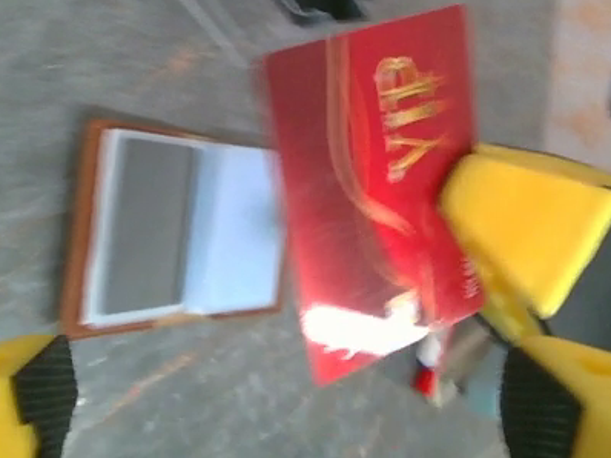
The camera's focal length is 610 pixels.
Query: Work out how much the end effector should move sideways and vertically to point at the red card. Reply in plain English.
Result: The horizontal and vertical correction to target the red card is 19 mm to the right and 4 mm up.
Query: For alignment with the card holder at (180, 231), is a rightward move of the end effector required? Return a boolean.
Result: False
Query: Camera distance of the red card? Reply in plain English.
Result: From the lens, the red card is about 139 mm away.
Query: What is the remaining forward travel for the fingers to reach the card holder? Reply in plain English.
Result: The remaining forward travel before the fingers are even with the card holder is 200 mm.
